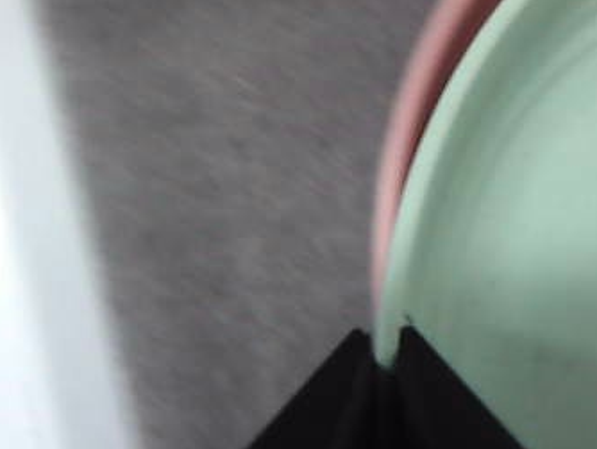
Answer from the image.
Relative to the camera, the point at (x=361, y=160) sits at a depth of 0.196 meters.
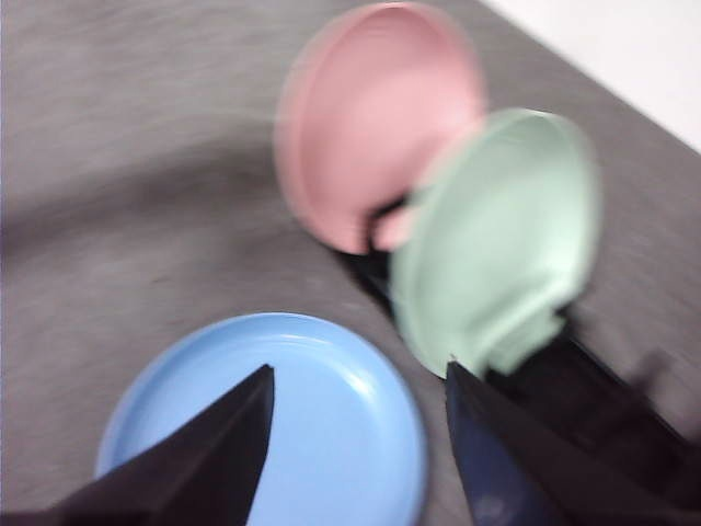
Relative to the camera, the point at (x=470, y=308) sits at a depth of 0.369 meters.
